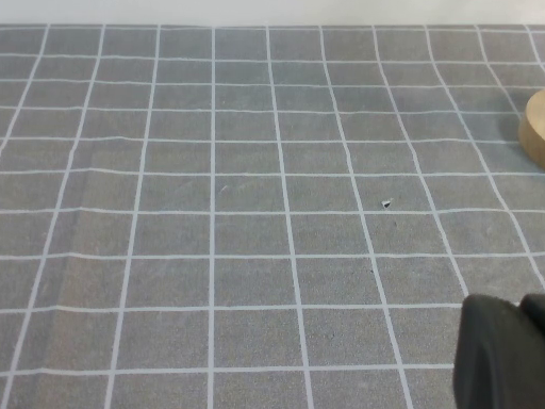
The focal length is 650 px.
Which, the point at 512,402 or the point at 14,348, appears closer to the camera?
the point at 512,402

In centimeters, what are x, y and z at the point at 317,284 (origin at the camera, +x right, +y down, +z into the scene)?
(2.9, 5.1, 40.8)

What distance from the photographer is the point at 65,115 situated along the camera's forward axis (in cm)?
54.1

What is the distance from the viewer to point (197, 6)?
0.63m

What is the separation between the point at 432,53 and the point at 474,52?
4.0cm

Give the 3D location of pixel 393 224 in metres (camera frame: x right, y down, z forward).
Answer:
(0.084, 0.014, 0.450)

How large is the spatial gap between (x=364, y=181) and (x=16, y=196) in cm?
25.3

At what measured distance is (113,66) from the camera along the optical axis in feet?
1.97

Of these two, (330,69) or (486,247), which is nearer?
(486,247)

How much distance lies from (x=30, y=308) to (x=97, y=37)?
0.33m

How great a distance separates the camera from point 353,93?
1.884 ft

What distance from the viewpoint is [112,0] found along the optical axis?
62.4 cm

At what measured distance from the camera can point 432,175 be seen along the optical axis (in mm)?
491

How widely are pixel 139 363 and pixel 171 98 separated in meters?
0.27

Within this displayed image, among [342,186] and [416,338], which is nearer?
[416,338]

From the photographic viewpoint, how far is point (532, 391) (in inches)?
3.27

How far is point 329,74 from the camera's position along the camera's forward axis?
0.60 m

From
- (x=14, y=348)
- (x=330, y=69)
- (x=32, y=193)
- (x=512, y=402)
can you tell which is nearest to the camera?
(x=512, y=402)

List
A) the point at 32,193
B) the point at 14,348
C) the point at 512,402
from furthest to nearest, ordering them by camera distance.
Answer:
the point at 32,193
the point at 14,348
the point at 512,402

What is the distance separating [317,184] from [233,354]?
0.16m

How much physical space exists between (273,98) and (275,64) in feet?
0.19

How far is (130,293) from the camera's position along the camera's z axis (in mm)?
400

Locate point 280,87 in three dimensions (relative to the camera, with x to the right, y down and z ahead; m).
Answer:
(0.007, -0.104, 0.578)
